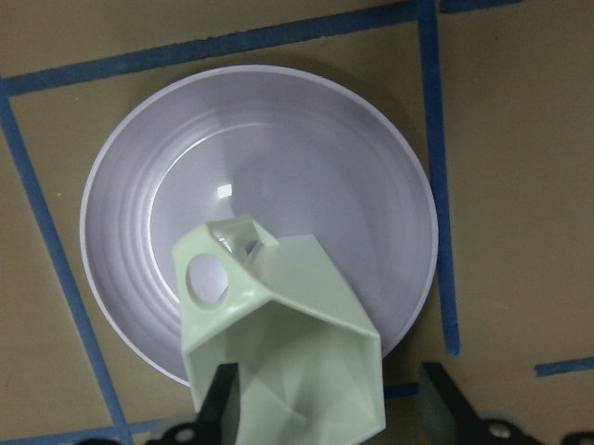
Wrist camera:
Query: What's the spatial distance between the spot at column 39, row 164 and the spot at column 427, row 82? In centimeters, please. A rough figure will do.
Result: 23 centimetres.
Query: Please tell me the depth of the spot at column 39, row 164 as seen from the camera. In centimeters, please. A rough figure will do.
Result: 25 centimetres.
Query: The spot at column 141, row 365 and the spot at column 153, row 37: which of them is farther from the lens?
Result: The spot at column 141, row 365.
Query: What distance separates the spot at column 492, row 21 from the spot at column 433, row 100? In centimeters, please. A rough figure will do.
Result: 5 centimetres.
